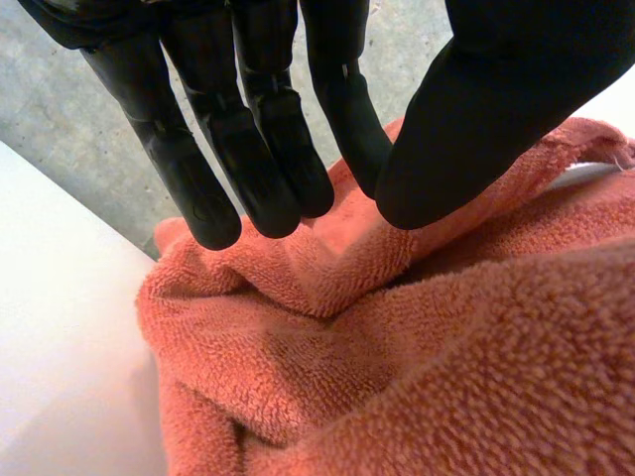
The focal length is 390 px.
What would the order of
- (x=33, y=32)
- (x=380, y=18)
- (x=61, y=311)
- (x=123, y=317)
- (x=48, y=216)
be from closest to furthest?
(x=61, y=311) < (x=123, y=317) < (x=48, y=216) < (x=33, y=32) < (x=380, y=18)

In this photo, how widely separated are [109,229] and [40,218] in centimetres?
9.7

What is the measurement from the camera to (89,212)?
404 millimetres

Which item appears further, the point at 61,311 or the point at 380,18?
the point at 380,18

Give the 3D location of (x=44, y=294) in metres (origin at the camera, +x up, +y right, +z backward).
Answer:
(-0.032, -0.165, -0.233)

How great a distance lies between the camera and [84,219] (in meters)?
0.377

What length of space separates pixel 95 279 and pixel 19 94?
246 millimetres

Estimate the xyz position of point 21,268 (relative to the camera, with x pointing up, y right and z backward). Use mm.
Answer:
(-16, -181, -235)

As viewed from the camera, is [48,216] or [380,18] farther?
[380,18]

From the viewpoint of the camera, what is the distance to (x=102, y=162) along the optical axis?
1.362 feet

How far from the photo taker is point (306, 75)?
45.0 cm

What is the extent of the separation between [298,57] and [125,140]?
0.701 ft

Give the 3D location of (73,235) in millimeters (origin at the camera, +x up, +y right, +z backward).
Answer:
(5, -207, -327)

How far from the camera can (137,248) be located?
0.419m

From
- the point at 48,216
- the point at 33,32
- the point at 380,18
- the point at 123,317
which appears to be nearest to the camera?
the point at 123,317

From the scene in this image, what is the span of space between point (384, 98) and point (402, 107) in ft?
0.082

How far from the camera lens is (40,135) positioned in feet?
1.312

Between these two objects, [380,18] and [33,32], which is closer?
[33,32]

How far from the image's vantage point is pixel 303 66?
0.449 meters

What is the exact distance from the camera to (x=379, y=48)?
0.465 metres

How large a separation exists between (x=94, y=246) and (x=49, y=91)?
187 mm

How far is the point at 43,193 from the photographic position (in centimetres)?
35.1

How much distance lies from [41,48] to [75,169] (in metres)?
0.123
